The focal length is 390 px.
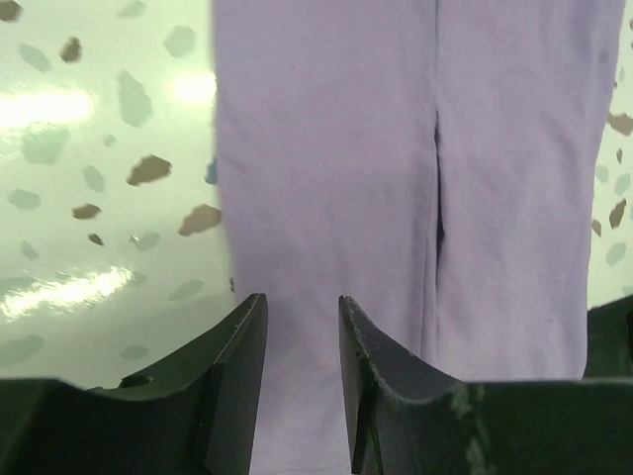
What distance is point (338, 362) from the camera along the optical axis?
0.213 metres

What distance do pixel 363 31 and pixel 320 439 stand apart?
0.717 feet

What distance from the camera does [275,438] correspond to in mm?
209

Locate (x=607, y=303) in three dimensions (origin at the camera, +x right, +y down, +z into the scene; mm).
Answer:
(201, 44, 269)

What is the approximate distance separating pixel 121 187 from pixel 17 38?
0.215 ft

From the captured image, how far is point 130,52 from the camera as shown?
0.159 metres

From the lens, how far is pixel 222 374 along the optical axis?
78mm

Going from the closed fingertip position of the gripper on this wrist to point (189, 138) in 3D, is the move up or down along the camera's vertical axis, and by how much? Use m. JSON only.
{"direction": "up", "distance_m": 0.070}

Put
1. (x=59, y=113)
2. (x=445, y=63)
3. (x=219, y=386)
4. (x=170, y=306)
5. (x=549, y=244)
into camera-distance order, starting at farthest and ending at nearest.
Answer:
(x=549, y=244) → (x=445, y=63) → (x=170, y=306) → (x=59, y=113) → (x=219, y=386)

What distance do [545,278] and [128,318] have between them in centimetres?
24.4

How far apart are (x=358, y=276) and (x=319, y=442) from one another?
0.098m

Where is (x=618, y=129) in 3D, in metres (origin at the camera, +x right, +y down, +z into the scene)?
(0.191, -0.072, 0.246)

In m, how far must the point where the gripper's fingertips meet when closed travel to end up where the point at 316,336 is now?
0.064

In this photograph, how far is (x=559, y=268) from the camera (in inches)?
9.79

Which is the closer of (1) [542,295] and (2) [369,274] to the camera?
(2) [369,274]

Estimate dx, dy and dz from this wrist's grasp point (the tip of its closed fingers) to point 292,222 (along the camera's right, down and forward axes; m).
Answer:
(-0.007, -0.034, 0.044)

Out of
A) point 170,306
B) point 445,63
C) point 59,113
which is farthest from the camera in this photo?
point 445,63

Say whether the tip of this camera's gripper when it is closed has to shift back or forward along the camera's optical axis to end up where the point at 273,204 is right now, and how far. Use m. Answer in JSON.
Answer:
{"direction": "forward", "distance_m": 0.039}

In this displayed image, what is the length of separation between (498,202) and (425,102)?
0.075 m

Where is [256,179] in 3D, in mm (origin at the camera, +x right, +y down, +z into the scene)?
(-31, -29, 183)

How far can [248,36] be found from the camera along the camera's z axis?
6.76 inches

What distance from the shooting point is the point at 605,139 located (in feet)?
0.802

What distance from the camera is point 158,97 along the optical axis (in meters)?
0.165

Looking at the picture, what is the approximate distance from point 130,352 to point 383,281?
131mm

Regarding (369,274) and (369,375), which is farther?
(369,274)

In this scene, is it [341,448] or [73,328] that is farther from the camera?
[341,448]

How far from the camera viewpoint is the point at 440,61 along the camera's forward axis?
0.201 metres
